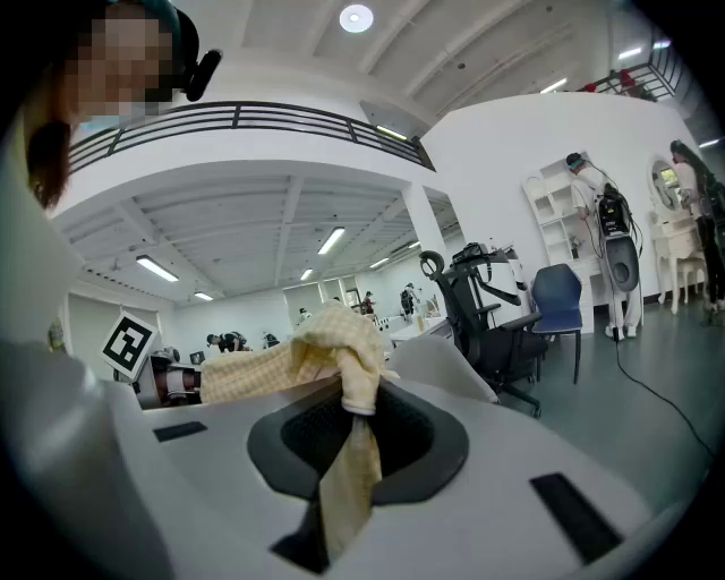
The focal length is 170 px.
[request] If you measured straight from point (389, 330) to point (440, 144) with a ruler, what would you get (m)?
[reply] Somewhere around 4.194 metres.
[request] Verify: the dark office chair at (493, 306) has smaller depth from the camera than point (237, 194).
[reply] Yep
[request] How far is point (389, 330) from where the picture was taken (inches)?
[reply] Estimated at 168.7 inches.
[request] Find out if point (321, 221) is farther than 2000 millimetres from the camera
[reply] Yep
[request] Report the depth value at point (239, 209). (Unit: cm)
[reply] The depth is 186.3 centimetres.
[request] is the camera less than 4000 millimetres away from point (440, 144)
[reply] Yep
